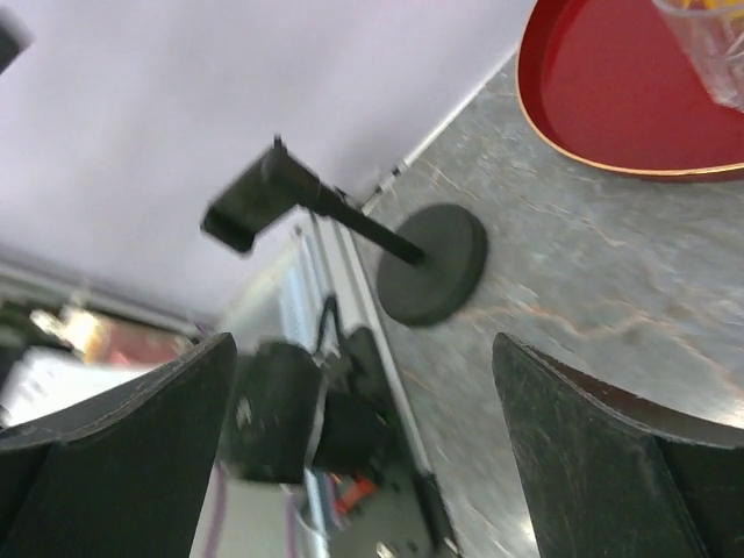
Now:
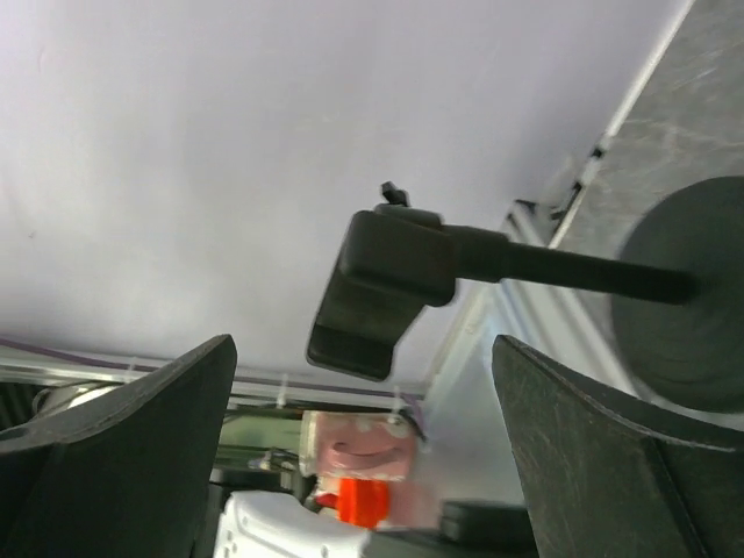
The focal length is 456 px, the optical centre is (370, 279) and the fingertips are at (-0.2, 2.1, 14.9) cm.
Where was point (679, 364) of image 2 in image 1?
[405, 298]
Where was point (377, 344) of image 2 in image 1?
[245, 231]
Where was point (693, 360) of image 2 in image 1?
[411, 296]
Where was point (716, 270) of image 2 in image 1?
[435, 252]
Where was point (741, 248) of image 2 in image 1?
[448, 241]
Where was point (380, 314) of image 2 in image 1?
[258, 210]
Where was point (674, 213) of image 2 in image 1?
[426, 217]
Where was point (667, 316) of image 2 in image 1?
[405, 270]
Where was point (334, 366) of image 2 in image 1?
[218, 238]
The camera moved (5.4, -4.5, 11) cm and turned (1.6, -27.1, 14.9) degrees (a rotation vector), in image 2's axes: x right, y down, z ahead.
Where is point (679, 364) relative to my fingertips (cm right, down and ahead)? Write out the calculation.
Match in image 1: (405, 298)
Lens distortion: small
Corrected for the turn = (405, 298) rotated by (-1.6, 27.1, -14.9) degrees = (653, 272)
Shift in y = 272 - 364 = -92 px
Pixels from centre = 272 - 279 = -7 px
Depth = (focal length * move down - pixels from centre * move ahead) / shift = (456 * (-4.5) - (-7) * 11) / (-92) = (-2052 - (-77)) / (-92) = -1975 / (-92) = 21.5 cm
Right of the camera: about 14.8 cm
Down from the camera: about 4.0 cm
Offset = (right, down, depth) - fingertips = (14.8, 4.0, 21.5) - (-0.2, 2.1, 14.9) = (15.0, 1.9, 6.6) cm
Between the fingers? no
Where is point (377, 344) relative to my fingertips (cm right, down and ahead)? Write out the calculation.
Match in image 1: (245, 231)
Lens distortion: small
Corrected for the turn = (245, 231) rotated by (-1.6, 27.1, -14.9) degrees = (456, 250)
Shift in y = 250 - 344 = -94 px
Pixels from centre = 250 - 279 = -29 px
Depth = (focal length * move down - pixels from centre * move ahead) / shift = (456 * (-4.5) - (-29) * 11) / (-94) = (-2052 - (-319)) / (-94) = -1733 / (-94) = 18.4 cm
Right of the camera = (x - centre x) * depth / focal length = (377 - 370) * 18.4 / 456 = 0.3 cm
Down from the camera = (y - centre y) * depth / focal length = (344 - 279) * 18.4 / 456 = 2.6 cm
Offset = (right, down, depth) - fingertips = (0.3, 2.6, 18.4) - (-0.2, 2.1, 14.9) = (0.5, 0.5, 3.5) cm
Between the fingers? no
